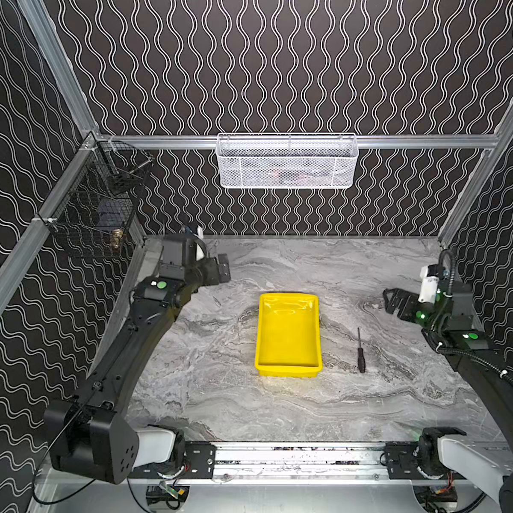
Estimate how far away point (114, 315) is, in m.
1.08
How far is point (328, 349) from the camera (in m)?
0.95
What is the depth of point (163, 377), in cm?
89.2
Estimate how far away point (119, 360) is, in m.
0.46
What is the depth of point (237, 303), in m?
1.05
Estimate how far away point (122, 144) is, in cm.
93.1
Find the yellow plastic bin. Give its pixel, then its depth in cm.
(287, 344), 94.5 cm
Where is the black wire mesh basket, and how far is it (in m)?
(92, 204), 0.961 m
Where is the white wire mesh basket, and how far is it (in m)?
(290, 165), 1.315 m
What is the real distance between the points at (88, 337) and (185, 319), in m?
0.28
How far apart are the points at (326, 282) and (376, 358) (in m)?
0.30
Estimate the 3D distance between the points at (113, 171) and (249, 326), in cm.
65.2
